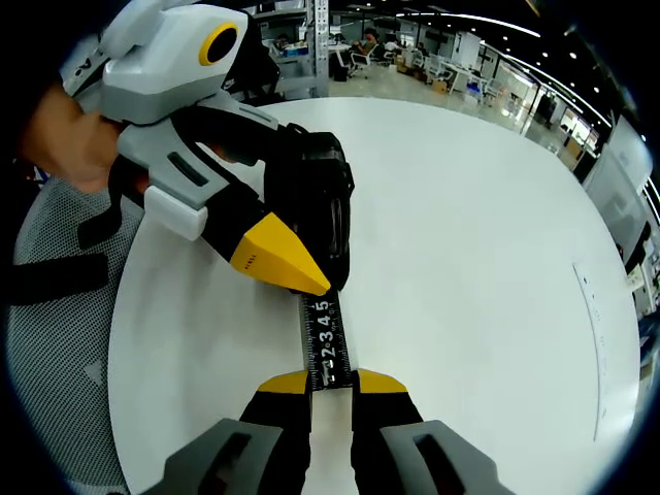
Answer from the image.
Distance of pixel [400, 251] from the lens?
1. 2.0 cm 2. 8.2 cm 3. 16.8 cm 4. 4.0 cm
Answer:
3.
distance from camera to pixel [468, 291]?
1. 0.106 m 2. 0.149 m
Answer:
2.
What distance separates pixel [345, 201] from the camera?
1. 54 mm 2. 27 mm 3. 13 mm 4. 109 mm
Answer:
4.
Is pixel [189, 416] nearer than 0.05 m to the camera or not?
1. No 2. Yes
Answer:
1.
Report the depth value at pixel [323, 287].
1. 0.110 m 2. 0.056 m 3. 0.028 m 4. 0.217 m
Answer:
1.
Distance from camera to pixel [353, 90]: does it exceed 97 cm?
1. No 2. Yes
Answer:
2.
